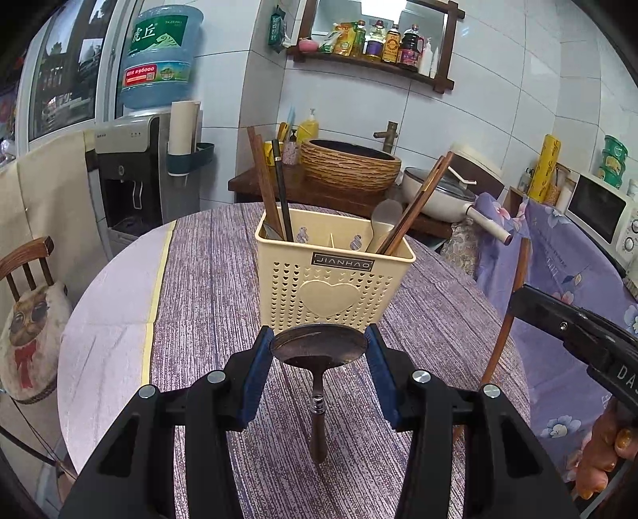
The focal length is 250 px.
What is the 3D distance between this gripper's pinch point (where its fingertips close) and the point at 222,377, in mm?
66

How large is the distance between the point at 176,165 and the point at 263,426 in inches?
28.07

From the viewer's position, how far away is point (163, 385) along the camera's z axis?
0.207 m

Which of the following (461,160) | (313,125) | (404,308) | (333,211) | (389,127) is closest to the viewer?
(404,308)

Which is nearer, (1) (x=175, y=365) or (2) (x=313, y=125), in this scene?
(1) (x=175, y=365)

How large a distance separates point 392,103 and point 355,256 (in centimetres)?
107.1

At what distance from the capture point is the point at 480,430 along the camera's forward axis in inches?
1.99

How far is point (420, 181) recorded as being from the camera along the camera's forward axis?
711 mm

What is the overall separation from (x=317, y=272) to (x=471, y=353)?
29.9cm

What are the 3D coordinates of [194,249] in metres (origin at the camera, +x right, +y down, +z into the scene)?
(-0.231, -0.034, 0.408)

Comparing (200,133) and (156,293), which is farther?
(200,133)

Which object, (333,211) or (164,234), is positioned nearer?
(164,234)

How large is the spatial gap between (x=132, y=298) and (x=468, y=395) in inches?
15.86

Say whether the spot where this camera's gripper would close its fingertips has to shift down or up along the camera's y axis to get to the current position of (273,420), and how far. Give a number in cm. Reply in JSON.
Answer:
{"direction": "down", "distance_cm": 12.0}

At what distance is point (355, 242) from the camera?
272 millimetres

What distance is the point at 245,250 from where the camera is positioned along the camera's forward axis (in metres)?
0.429

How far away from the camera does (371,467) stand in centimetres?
17.9

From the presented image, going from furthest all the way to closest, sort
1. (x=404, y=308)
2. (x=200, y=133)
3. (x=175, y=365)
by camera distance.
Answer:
(x=200, y=133) > (x=404, y=308) > (x=175, y=365)

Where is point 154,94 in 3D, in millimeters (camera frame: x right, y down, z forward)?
(-514, -540, 483)

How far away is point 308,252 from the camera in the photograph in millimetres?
199

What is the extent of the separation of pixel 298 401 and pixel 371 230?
20.3 centimetres

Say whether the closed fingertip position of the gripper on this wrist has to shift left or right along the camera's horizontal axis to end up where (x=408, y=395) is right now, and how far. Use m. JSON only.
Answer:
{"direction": "right", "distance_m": 0.030}

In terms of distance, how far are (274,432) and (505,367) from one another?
14.51 inches

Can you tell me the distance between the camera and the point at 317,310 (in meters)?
0.243

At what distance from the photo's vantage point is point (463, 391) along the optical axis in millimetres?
69

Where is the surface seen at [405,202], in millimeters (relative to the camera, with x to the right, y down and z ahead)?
(323, -246, 858)

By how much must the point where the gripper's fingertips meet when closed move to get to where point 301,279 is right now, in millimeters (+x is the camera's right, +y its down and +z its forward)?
(-16, -24, 87)
